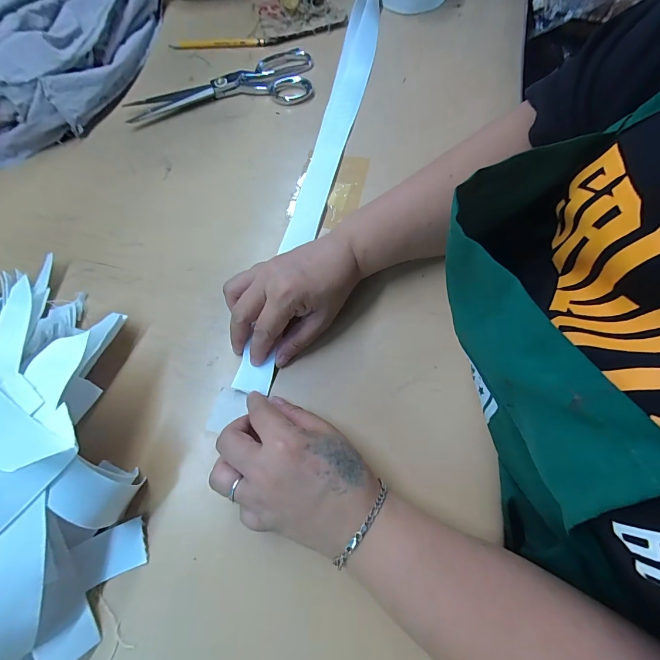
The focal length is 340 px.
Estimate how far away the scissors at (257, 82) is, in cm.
43.8
